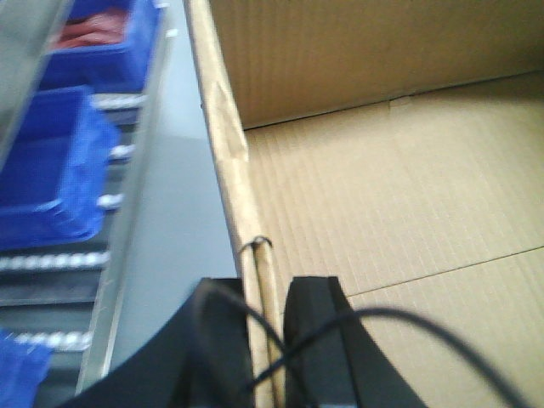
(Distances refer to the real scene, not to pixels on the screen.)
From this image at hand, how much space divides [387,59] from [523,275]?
180mm

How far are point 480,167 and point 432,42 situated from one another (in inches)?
4.14

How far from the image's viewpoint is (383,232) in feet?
1.009

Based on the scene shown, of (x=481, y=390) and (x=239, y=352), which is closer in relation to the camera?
(x=239, y=352)

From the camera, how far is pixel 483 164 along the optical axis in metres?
0.333

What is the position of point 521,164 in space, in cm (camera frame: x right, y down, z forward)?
(20.5, -1.7, 33.3)

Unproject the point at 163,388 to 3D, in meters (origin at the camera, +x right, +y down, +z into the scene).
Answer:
(-0.016, 0.033, 0.068)

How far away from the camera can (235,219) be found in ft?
0.363

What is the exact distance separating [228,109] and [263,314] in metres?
0.062

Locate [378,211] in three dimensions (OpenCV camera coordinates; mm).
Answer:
(88, 19, 315)

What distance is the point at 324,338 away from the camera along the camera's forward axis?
8.4 cm

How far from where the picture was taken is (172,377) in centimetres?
7.2

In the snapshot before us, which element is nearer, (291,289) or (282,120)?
(291,289)

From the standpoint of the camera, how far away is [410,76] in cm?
33.6

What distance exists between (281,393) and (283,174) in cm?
25.4

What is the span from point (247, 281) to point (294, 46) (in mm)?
212

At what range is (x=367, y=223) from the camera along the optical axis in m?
0.311

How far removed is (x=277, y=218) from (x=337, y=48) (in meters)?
0.127

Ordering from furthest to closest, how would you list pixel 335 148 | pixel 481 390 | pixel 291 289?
pixel 335 148
pixel 481 390
pixel 291 289

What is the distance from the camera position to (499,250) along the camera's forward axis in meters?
0.302

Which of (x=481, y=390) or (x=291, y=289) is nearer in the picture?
(x=291, y=289)

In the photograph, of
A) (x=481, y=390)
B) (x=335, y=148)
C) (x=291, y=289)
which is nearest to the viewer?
(x=291, y=289)

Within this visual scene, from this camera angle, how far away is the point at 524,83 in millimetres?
364
